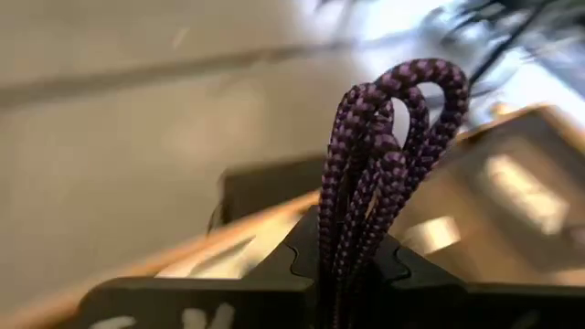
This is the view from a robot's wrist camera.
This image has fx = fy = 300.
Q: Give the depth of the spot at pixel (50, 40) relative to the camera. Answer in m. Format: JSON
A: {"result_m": 1.41}
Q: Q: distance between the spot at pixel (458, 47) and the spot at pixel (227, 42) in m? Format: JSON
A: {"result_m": 2.07}
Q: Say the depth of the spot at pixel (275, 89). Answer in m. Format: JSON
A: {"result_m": 1.66}
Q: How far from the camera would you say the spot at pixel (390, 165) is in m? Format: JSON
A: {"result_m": 0.06}
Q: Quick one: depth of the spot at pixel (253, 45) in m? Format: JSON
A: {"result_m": 1.84}
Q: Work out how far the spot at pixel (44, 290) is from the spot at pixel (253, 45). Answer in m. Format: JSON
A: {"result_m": 1.57}
